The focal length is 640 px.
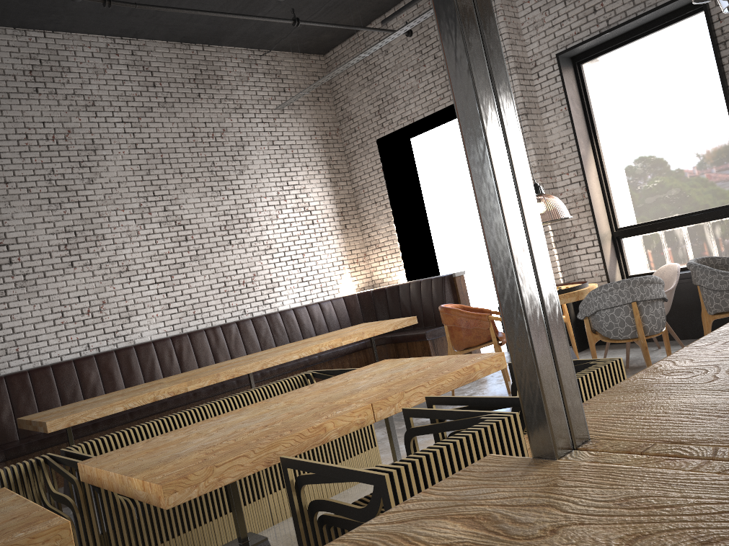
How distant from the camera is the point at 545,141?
747 centimetres

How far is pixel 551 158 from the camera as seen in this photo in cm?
750

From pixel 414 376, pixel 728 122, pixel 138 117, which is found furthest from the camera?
pixel 138 117

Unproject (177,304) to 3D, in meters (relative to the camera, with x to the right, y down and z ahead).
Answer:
(-2.36, 0.39, 8.08)

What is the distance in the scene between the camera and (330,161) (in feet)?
32.9

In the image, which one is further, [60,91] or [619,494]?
[60,91]

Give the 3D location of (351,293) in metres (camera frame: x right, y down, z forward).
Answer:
(-0.20, 0.32, 9.90)

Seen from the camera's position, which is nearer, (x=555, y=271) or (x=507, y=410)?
(x=507, y=410)

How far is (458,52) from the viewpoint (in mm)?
821

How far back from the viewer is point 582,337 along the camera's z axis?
7.29m

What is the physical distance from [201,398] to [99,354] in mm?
1209

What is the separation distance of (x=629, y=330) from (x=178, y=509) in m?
3.37

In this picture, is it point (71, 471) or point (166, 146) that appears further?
point (166, 146)

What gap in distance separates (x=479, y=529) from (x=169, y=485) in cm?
187

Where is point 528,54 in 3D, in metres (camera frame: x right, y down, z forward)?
(1.94, -2.59, 7.50)

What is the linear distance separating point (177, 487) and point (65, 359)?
555 centimetres

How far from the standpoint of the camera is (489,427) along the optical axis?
2.24 m

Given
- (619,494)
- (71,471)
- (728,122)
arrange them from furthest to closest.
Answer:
(728,122) > (71,471) > (619,494)

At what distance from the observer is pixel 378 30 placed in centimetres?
770

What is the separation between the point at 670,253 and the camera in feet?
22.8

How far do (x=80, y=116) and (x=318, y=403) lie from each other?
19.7 feet

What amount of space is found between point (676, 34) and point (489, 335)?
371 centimetres

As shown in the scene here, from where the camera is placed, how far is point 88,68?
7.78 m
